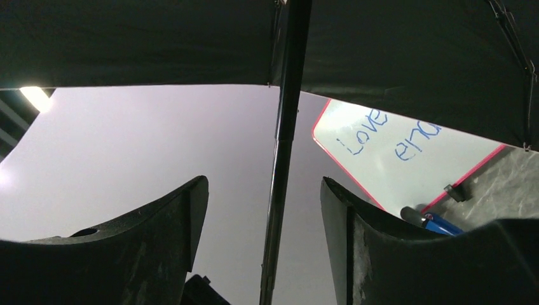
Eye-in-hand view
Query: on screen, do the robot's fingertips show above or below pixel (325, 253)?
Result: above
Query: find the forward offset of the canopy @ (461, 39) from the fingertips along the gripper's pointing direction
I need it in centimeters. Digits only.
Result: 26.3
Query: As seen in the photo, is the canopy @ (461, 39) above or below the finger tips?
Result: above
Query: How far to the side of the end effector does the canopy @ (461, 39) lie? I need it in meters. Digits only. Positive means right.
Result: +0.251
